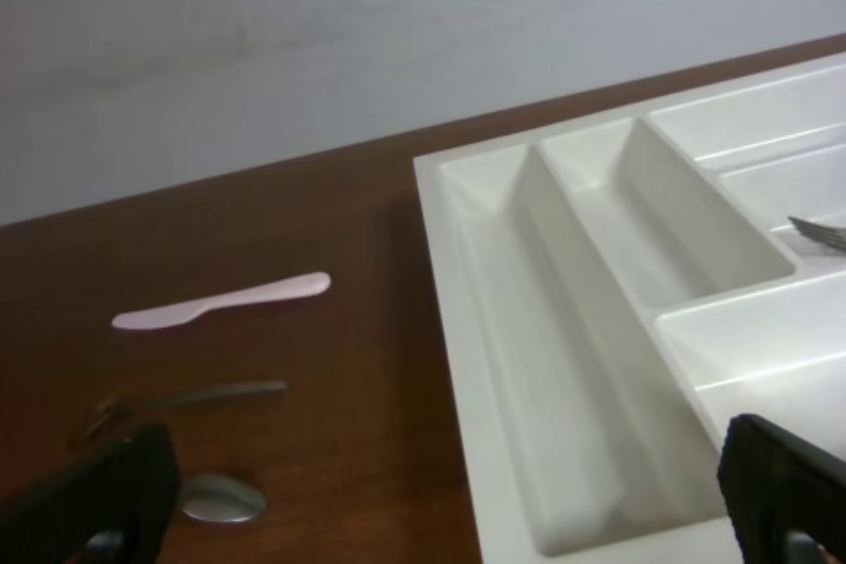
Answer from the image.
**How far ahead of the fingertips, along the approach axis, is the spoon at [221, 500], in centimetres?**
~12.5 cm

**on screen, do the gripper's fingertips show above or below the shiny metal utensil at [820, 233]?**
below

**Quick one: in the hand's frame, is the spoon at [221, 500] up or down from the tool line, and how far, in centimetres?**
down: 16.3 cm

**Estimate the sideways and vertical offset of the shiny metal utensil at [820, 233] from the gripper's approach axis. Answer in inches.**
right: 8.8 in, down: 3.0 in

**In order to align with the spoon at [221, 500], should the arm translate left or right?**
left

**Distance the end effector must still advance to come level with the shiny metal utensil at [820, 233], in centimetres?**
~24.7 cm

